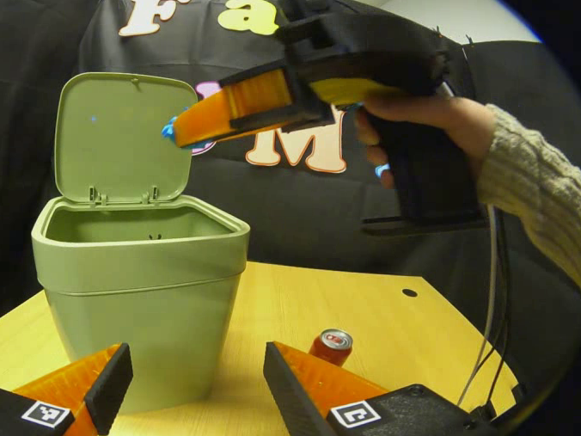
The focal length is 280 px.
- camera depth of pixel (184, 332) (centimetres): 22.3
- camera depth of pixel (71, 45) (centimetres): 53.5
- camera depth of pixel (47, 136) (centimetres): 58.0
